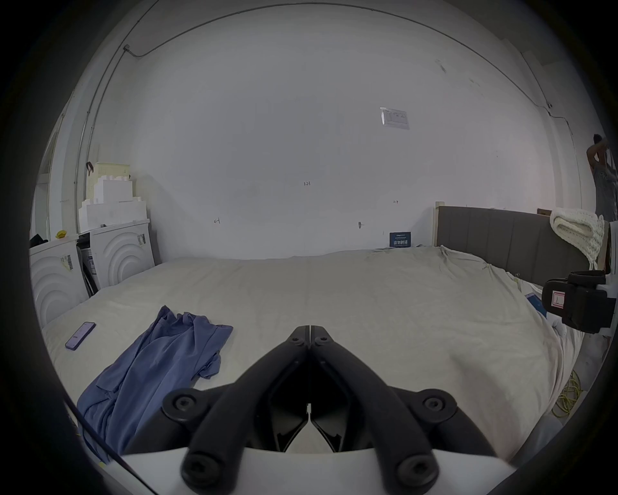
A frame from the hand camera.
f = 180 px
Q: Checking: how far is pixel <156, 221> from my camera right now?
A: 1.154 m.
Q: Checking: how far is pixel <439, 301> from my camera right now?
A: 0.471 m.
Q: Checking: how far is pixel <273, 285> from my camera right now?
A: 0.699 m.
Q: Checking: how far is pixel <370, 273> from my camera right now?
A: 0.756 m.
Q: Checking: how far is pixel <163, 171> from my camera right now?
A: 1.070 m.
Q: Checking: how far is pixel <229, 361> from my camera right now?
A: 0.315 m.
